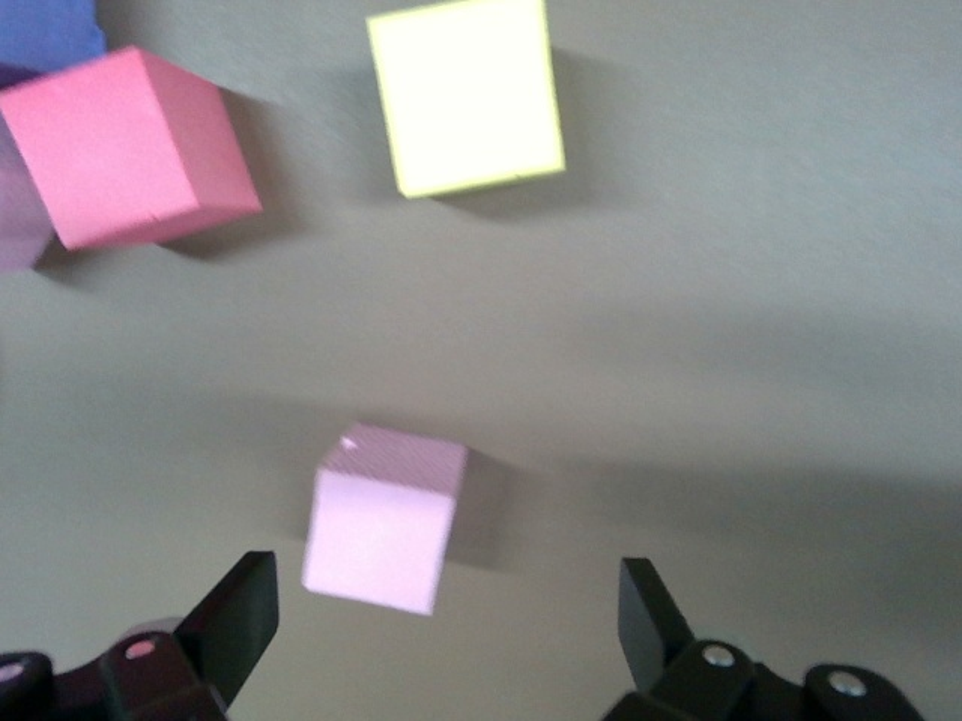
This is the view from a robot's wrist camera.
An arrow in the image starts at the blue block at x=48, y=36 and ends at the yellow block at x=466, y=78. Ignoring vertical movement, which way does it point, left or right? Right
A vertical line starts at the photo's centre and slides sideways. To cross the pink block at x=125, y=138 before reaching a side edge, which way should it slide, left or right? Left
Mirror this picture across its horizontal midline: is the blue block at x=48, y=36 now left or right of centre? Left
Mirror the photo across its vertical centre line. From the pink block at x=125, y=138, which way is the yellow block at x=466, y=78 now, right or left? Left
